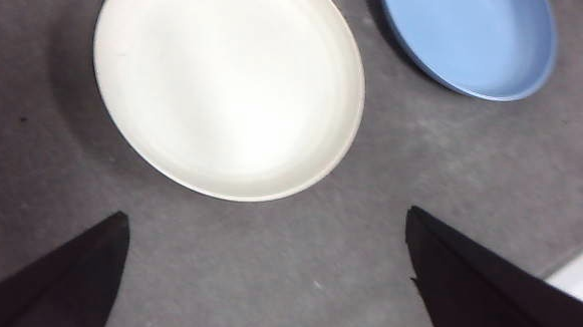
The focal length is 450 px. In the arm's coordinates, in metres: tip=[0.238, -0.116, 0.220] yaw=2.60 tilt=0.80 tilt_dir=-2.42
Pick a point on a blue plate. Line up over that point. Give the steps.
Blue plate: pixel (468, 6)
Going straight down, the gripper lands at: (182, 271)
Gap right in the picture ≈ 0.268 m
Gap up in the picture ≈ 0.256 m
Picture right, in the arm's axes = (cos(yaw), sin(yaw)) = (cos(2.60), sin(2.60)) = (-0.857, 0.516)
Picture up, in the arm's axes = (-sin(yaw), cos(yaw)) = (-0.516, -0.857)
Move = gap right × picture right + gap up × picture up = 0.268 × (-0.857, 0.516) + 0.256 × (-0.516, -0.857) = (-0.362, -0.081) m
Goal = tip + move = (0.238, -0.116) + (-0.362, -0.081) = (-0.124, -0.197) m
Distance to move = √((-0.362)² + (-0.081)²) = 0.371 m
Lined up to begin with (within 0.02 m)? 0.371 ≥ 0.02, so no
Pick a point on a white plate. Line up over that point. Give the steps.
White plate: pixel (229, 66)
Going straight down, the gripper lands at: (182, 271)
Gap right in the picture ≈ 0.025 m
Gap up in the picture ≈ 0.149 m
Picture right, in the arm's axes = (cos(yaw), sin(yaw)) = (cos(2.60), sin(2.60)) = (-0.857, 0.516)
Picture up, in the arm's axes = (-sin(yaw), cos(yaw)) = (-0.516, -0.857)
Move = gap right × picture right + gap up × picture up = 0.025 × (-0.857, 0.516) + 0.149 × (-0.516, -0.857) = (-0.098, -0.115) m
Goal = tip + move = (0.238, -0.116) + (-0.098, -0.115) = (0.140, -0.231) m
Distance to move = √((-0.098)² + (-0.115)²) = 0.151 m
Lined up to begin with (within 0.02 m)? 0.151 ≥ 0.02, so no
